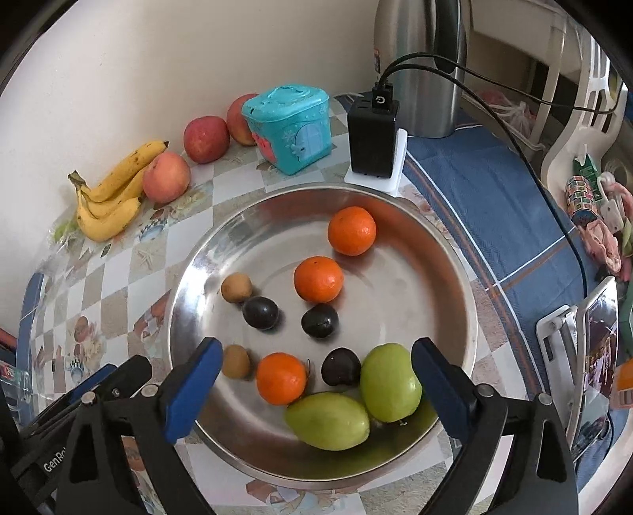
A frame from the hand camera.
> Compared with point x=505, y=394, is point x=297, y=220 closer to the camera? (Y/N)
N
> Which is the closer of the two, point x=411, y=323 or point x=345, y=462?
Point x=345, y=462
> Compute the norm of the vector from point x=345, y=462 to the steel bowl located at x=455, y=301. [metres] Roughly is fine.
Around 0.13 metres
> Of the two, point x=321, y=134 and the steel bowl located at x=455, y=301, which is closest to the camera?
The steel bowl located at x=455, y=301
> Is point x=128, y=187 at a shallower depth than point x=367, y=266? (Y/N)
N
